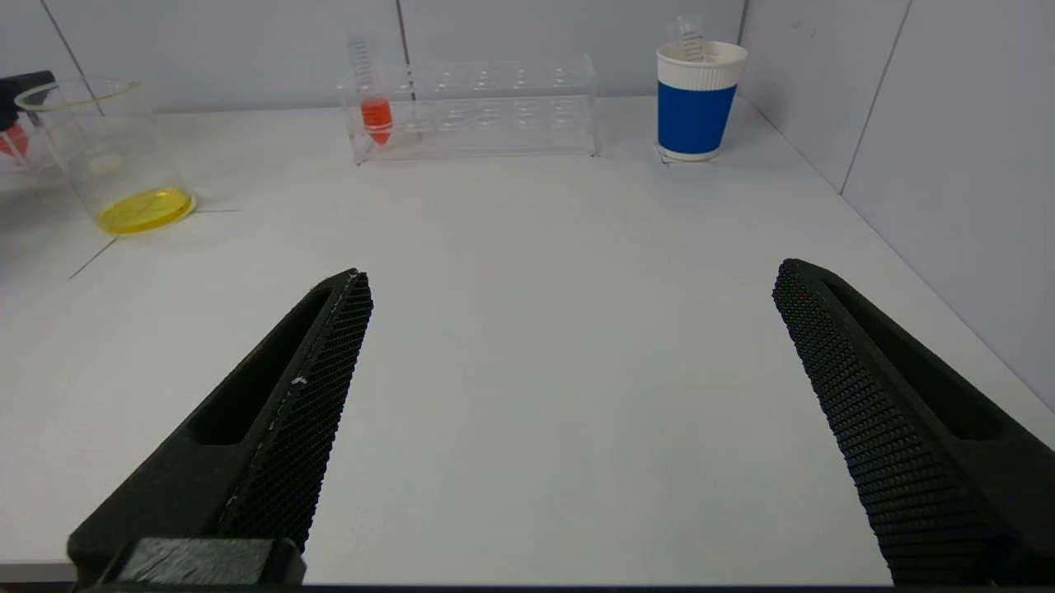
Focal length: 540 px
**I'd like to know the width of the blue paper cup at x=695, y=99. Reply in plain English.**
To fit around the blue paper cup at x=695, y=99, the fingers should spread 6cm.

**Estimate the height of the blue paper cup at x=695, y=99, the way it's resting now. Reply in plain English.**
The blue paper cup at x=695, y=99 rises 9cm from the tabletop.

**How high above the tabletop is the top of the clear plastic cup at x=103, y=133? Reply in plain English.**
Measured up from the tabletop, the highest point of the clear plastic cup at x=103, y=133 is at 10cm.

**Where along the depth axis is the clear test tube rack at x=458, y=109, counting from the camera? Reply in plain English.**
Seen from the camera, the clear test tube rack at x=458, y=109 lies at a depth of 59cm.

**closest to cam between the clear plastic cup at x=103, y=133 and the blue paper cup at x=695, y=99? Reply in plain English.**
Of the clear plastic cup at x=103, y=133 and the blue paper cup at x=695, y=99, the camera is closer to the clear plastic cup.

